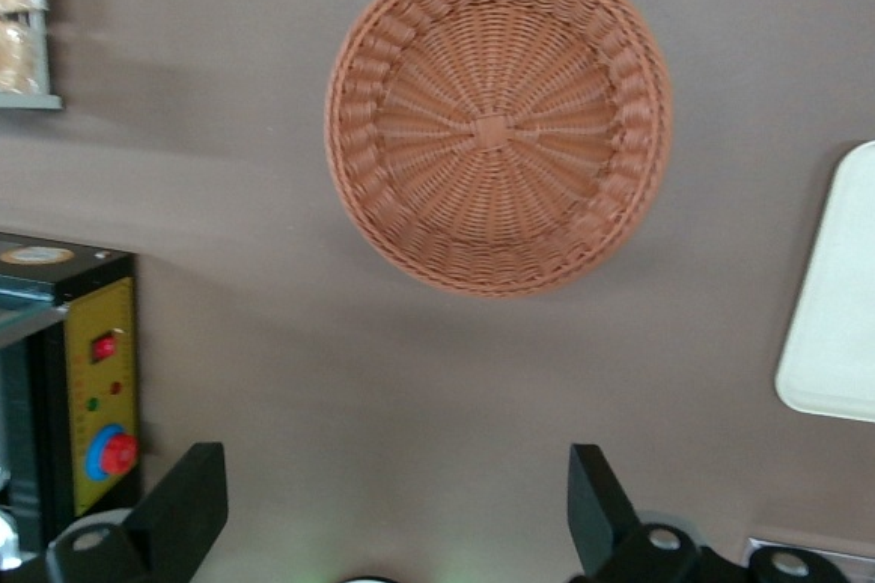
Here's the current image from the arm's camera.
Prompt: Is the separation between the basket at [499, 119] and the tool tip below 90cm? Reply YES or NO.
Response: YES

